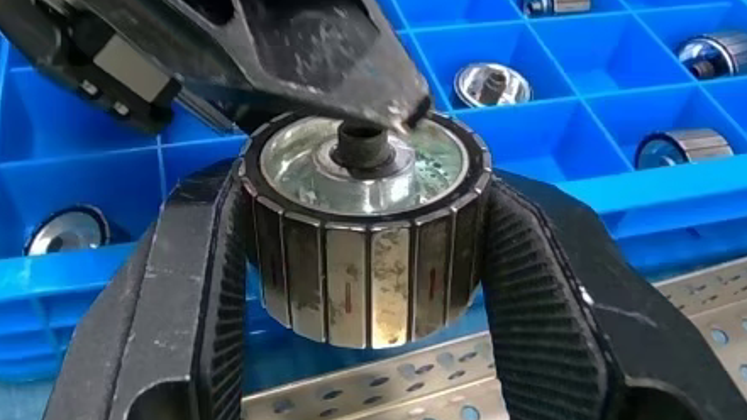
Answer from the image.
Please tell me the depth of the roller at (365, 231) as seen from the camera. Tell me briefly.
The roller at (365, 231) lies at roughly 0.080 metres from the camera.
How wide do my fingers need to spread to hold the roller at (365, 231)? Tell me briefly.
The width across the roller at (365, 231) works out to 0.030 metres.
